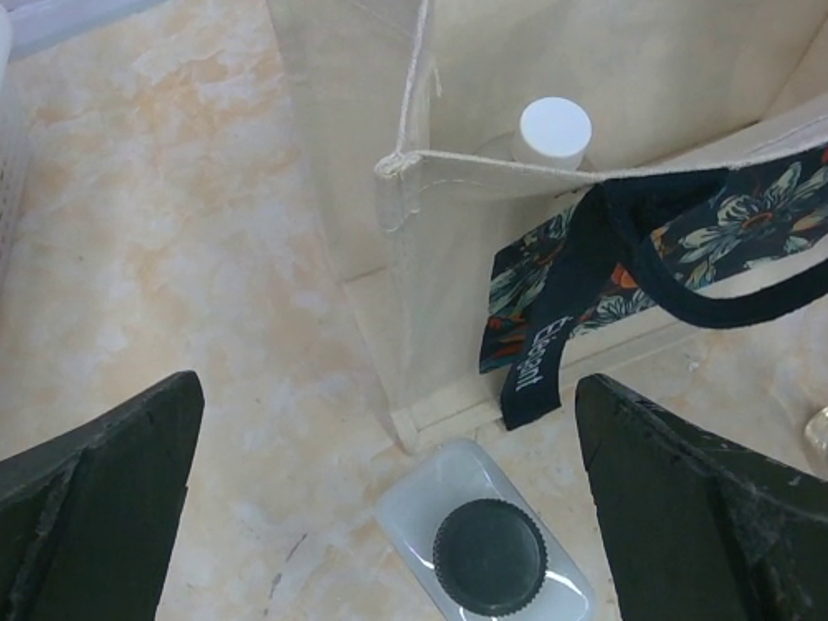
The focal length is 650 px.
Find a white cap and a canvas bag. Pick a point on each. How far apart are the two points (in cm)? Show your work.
White cap: pixel (554, 132), depth ≈ 26.5 cm
Canvas bag: pixel (691, 25), depth ≈ 37.6 cm
Difference across the image ≈ 14.5 cm
Depth difference = 37.6 - 26.5 = 11.1 cm
Straight-line distance = sqrt(difference across the image^2 + depth difference^2) = sqrt(14.5^2 + 11.1^2) = 18.3 cm
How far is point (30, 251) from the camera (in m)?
0.436
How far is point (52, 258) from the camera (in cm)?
43.4
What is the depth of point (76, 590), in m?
0.092
